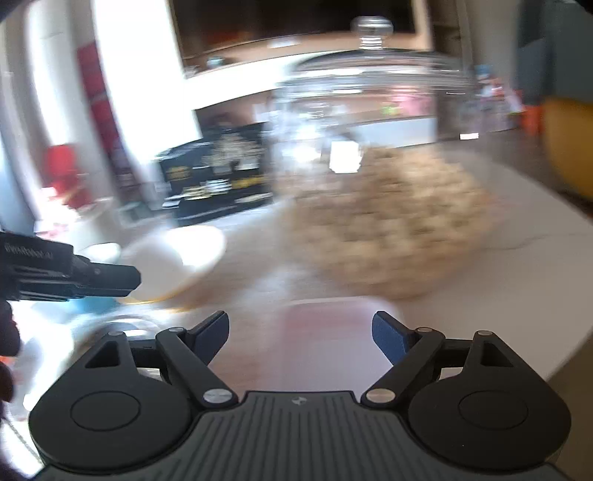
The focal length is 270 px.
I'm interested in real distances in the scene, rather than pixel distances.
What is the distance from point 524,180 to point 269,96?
1.80m

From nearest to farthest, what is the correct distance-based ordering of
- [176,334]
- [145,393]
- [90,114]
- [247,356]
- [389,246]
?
1. [145,393]
2. [176,334]
3. [389,246]
4. [247,356]
5. [90,114]

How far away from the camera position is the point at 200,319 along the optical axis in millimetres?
295

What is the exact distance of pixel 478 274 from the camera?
0.25 m

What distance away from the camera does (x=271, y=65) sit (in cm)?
138.0

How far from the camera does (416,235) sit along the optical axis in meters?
0.21

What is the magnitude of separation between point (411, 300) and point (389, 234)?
82 millimetres

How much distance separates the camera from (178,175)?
48.6 cm

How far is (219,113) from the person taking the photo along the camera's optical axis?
1.63m

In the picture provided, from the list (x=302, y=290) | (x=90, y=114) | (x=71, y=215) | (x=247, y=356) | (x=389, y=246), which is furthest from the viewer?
(x=90, y=114)

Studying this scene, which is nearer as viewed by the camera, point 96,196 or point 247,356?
point 247,356

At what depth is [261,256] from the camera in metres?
0.36

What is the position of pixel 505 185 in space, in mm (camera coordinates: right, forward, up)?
(355, 368, 111)

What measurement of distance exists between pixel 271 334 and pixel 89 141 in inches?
68.36

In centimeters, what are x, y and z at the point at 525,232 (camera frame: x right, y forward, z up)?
(29.7, 27.3, 2.2)

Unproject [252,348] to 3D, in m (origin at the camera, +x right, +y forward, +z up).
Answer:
(-0.044, 0.249, -0.094)

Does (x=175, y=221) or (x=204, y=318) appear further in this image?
(x=175, y=221)

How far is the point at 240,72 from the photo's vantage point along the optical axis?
4.461ft

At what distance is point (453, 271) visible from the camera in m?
0.26

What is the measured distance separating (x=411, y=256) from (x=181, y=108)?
5.355 ft

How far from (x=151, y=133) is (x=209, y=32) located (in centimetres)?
74.6

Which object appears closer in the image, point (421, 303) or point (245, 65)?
point (421, 303)

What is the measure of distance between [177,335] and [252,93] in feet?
5.52
